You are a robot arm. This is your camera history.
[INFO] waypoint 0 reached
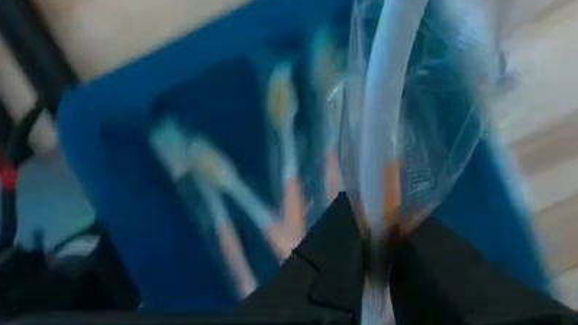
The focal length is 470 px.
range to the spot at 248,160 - 10.8 inches
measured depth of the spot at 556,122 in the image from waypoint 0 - 9.7 inches
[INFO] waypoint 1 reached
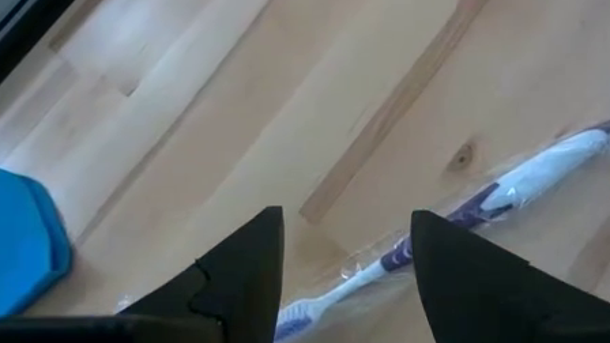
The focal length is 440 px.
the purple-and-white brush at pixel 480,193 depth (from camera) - 7.4 inches
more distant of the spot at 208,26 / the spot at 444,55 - The spot at 208,26
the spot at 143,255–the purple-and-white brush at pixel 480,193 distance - 6.7 inches
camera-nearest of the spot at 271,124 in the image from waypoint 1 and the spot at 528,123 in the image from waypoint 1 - The spot at 528,123 in the image from waypoint 1
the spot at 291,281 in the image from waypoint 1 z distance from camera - 8.2 inches
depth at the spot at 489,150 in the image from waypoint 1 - 7.9 inches
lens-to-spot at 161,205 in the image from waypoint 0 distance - 11.0 inches
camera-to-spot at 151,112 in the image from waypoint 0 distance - 10.7 inches
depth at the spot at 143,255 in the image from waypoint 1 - 9.2 inches
